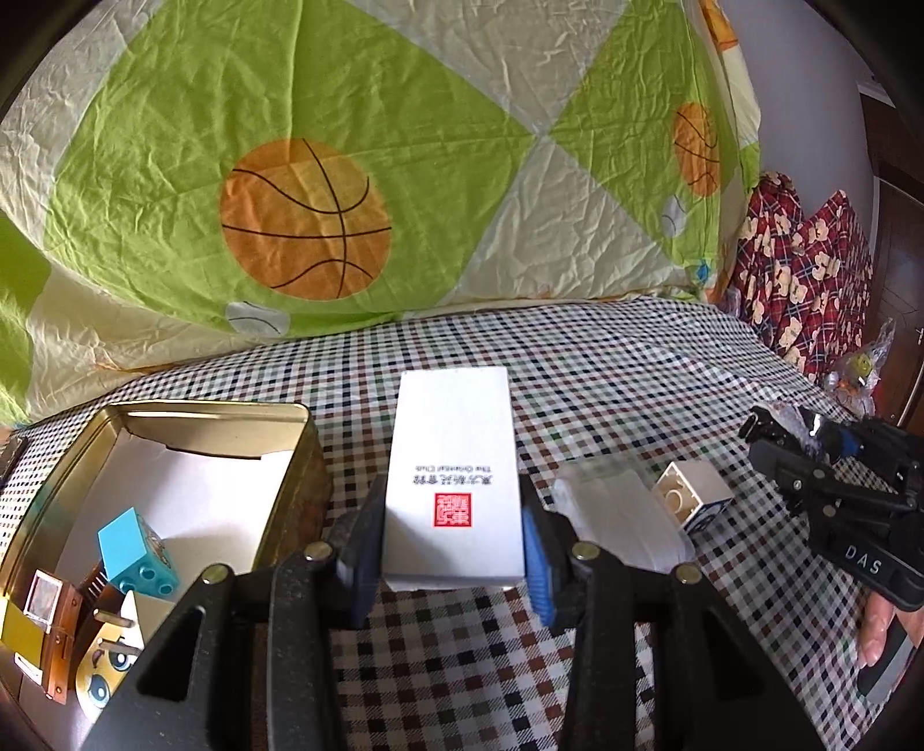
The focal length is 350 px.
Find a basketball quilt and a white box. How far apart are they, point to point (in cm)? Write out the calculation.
Basketball quilt: at (301, 174), depth: about 23.8 cm
White box: at (454, 468), depth: about 10.6 cm
Gap in the image plane: about 24.7 cm
Depth gap = 23.8 - 10.6 = 13.2 cm
Distance = sqrt(gap in the image plane^2 + depth gap^2) = sqrt(24.7^2 + 13.2^2) = 28.0 cm
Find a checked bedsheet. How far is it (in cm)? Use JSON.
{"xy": [607, 382], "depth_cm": 29.1}
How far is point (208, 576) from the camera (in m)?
0.061
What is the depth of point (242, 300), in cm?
28.7
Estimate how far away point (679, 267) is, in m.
0.440
